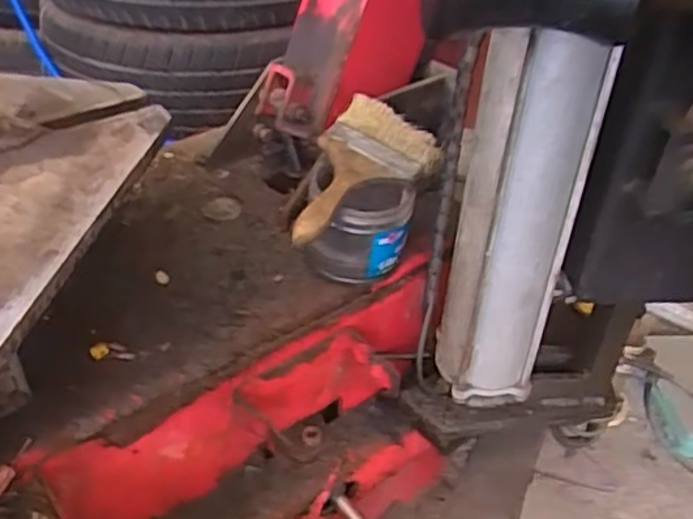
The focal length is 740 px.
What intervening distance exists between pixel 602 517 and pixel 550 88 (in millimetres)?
856

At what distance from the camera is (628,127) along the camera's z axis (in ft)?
1.855

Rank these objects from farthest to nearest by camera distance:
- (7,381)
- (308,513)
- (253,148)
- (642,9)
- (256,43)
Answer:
(256,43) → (253,148) → (308,513) → (7,381) → (642,9)

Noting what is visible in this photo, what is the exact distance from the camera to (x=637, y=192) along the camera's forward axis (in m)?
0.579

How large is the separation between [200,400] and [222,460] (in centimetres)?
11.7

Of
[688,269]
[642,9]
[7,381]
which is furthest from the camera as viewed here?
[688,269]

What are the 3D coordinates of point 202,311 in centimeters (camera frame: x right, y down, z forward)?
(-14.2, 5.1, 71.8)

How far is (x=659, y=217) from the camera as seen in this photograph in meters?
0.560

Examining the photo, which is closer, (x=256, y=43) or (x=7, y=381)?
(x=7, y=381)

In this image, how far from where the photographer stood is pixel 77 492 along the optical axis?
0.644 m

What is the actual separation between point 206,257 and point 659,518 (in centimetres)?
82.5

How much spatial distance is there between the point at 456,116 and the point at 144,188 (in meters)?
0.454

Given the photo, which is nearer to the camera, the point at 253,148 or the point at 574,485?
the point at 253,148

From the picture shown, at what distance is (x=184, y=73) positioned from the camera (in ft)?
3.976

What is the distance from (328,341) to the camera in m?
0.765

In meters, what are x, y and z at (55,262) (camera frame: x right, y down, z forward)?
(-0.198, 0.002, 0.491)

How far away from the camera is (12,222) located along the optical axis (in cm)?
53.2

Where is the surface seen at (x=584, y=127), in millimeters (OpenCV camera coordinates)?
(173, -97, 549)

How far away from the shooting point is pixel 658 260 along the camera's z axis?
618 millimetres

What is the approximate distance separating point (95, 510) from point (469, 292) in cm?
39.8

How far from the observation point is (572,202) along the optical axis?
606 mm

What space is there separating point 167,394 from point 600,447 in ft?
2.816

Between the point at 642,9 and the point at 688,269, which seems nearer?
the point at 642,9
